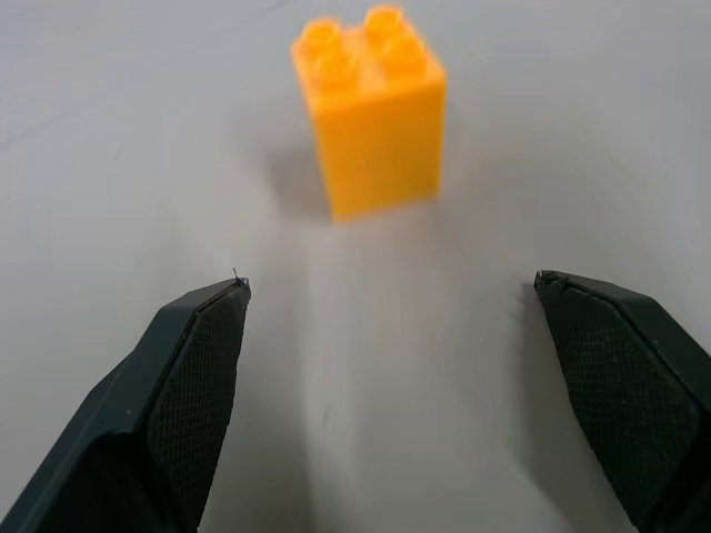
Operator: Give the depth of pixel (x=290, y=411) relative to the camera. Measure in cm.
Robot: roughly 10 cm
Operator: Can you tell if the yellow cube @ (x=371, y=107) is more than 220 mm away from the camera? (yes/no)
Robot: no
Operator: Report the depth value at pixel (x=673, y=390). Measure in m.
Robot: roughly 0.06 m
